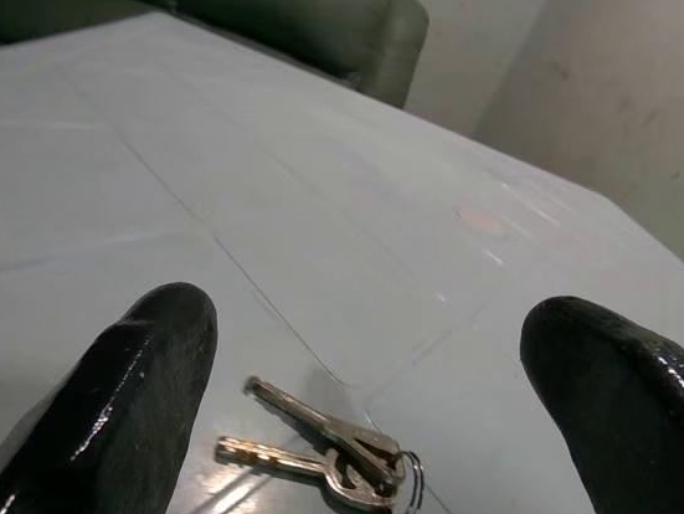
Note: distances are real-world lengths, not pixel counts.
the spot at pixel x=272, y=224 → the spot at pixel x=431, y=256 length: 11.3 cm
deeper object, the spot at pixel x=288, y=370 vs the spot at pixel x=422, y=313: The spot at pixel x=422, y=313
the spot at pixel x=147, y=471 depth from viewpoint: 6.9 cm
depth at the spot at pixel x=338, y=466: 15.5 cm
